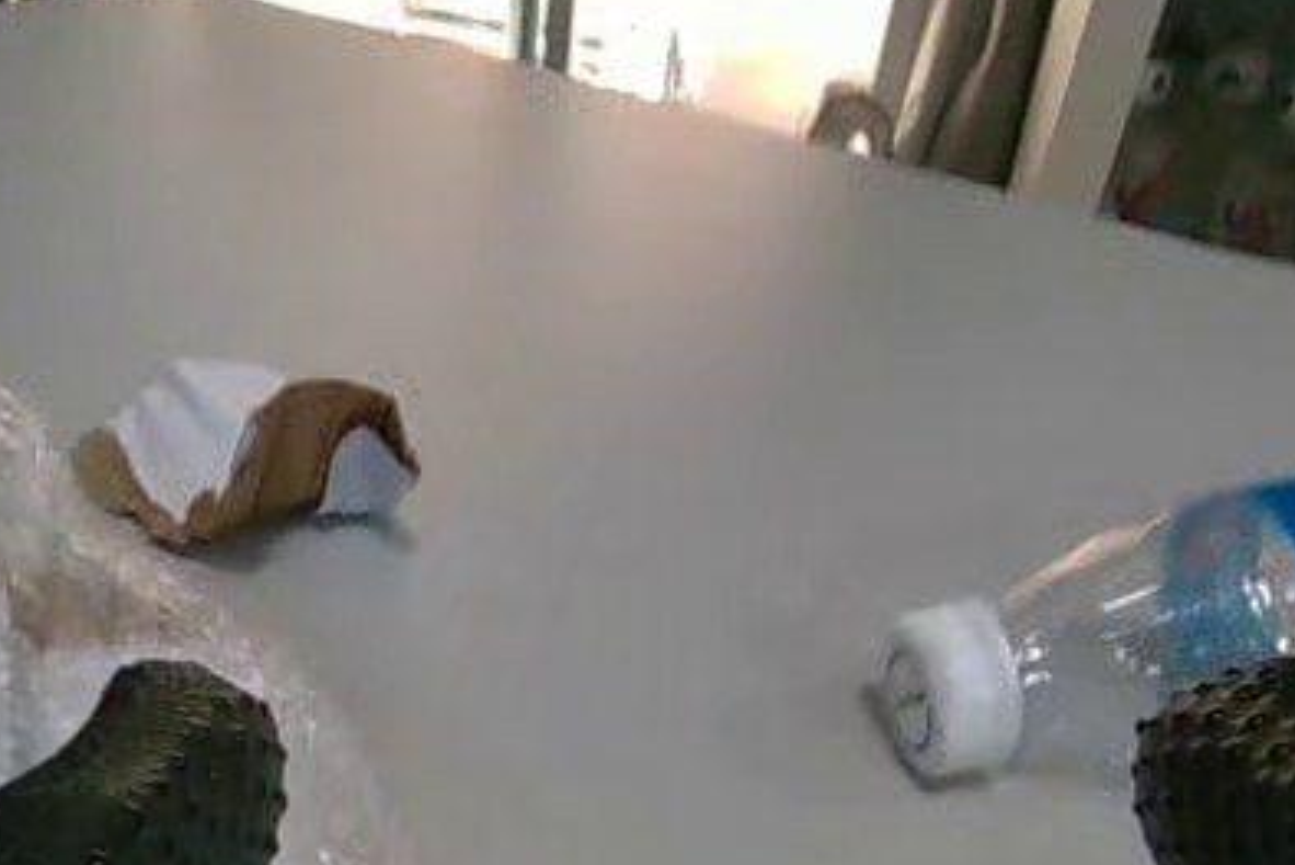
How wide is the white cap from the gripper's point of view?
roughly 1.0 inches
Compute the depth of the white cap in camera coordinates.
Depth: 9.2 inches.
